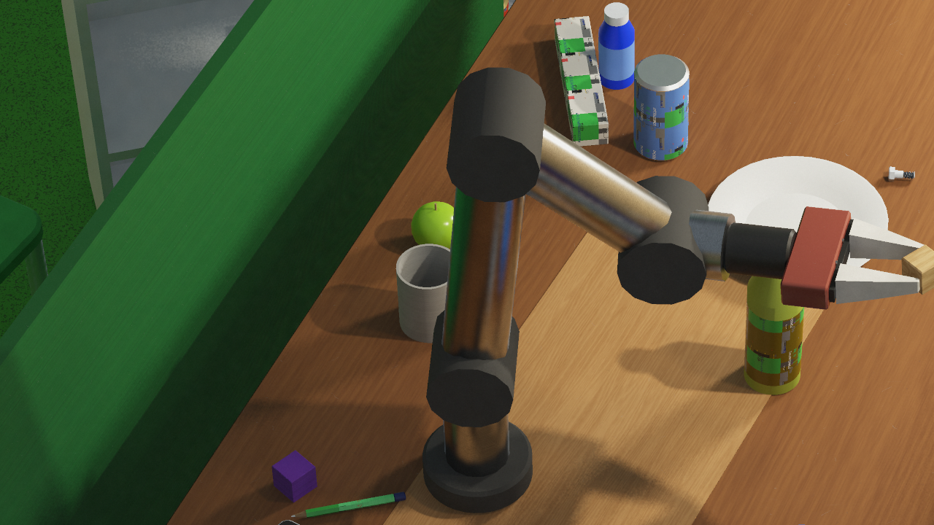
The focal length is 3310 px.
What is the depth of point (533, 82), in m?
3.321
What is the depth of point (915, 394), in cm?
374.4
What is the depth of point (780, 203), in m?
3.963
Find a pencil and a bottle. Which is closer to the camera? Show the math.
Pencil: at (352, 505), depth ≈ 364.2 cm
Bottle: at (616, 47), depth ≈ 407.3 cm
Depths: 364.2 < 407.3
Closer: pencil
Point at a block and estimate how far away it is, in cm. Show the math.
Position in the image: (294, 476)
Edge pixels: (277, 488), (312, 464)
Span in the image = √((312 - 277)² + (488 - 464)²) = 42 px
Real span ≈ 4.8 cm
Distance from the camera = focal length · real span / span in the image = 3310 · 4.8 / 42 = 378.3 cm
